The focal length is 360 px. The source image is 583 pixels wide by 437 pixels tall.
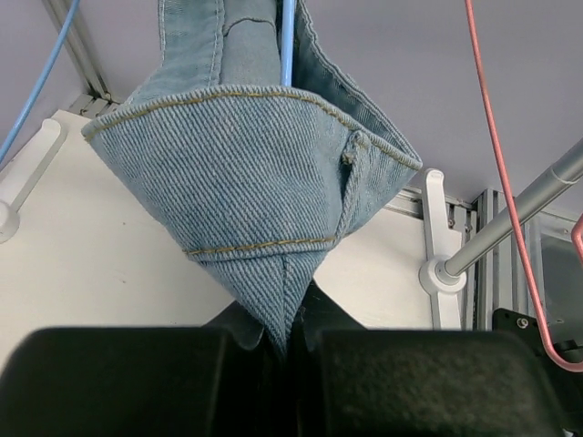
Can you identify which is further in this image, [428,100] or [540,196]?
[428,100]

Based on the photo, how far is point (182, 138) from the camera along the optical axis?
0.283 feet

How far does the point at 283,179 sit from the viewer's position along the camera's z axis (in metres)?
0.091

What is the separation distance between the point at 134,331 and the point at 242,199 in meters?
0.056

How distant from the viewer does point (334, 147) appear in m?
0.103

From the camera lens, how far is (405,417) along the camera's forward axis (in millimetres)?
29

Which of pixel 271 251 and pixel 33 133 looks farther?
pixel 33 133

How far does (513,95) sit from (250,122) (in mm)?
490

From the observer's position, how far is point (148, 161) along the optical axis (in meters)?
0.089

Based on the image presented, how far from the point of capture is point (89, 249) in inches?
19.23

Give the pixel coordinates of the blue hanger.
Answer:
[287, 36]

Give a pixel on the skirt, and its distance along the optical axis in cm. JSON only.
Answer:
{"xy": [255, 182], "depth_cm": 8.9}

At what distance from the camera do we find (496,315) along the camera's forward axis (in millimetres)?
495

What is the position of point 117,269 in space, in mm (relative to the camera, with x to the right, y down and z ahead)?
(-237, 65, 479)

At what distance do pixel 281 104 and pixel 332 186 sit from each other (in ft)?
0.089

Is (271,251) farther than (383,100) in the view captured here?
No

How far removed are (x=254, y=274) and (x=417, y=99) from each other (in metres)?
0.488

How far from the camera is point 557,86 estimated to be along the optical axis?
429 millimetres

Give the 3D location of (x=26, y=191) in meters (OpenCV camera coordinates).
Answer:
(-0.390, -0.044, 0.514)
